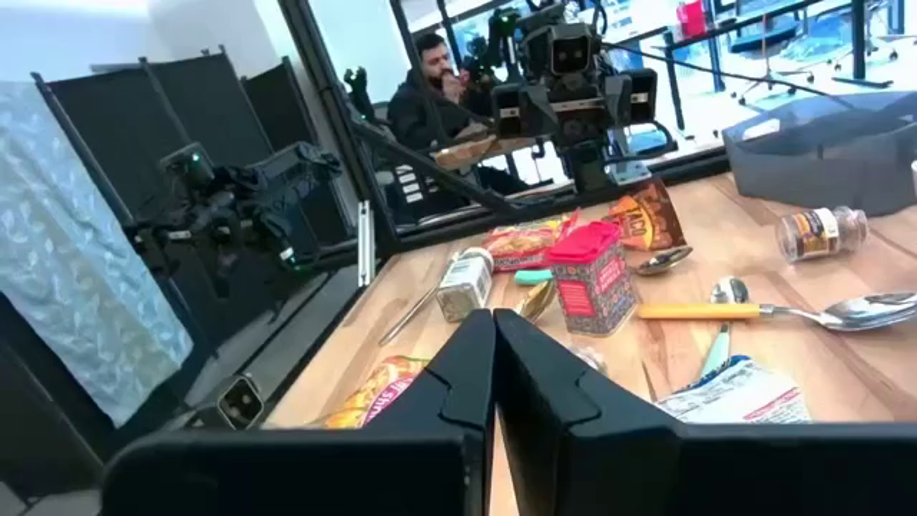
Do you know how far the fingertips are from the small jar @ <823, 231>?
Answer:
41.4 centimeters
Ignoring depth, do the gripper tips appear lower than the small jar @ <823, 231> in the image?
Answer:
Yes
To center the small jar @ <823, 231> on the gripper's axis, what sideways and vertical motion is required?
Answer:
30.0 centimeters to the right / 6.3 centimeters down
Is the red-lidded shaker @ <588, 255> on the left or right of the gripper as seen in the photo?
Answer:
Right
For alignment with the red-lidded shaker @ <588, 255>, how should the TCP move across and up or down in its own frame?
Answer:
9.8 centimeters to the right / 8.1 centimeters down
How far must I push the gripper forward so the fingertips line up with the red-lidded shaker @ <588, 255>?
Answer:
26.8 centimeters
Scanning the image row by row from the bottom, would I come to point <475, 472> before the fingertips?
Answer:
Yes
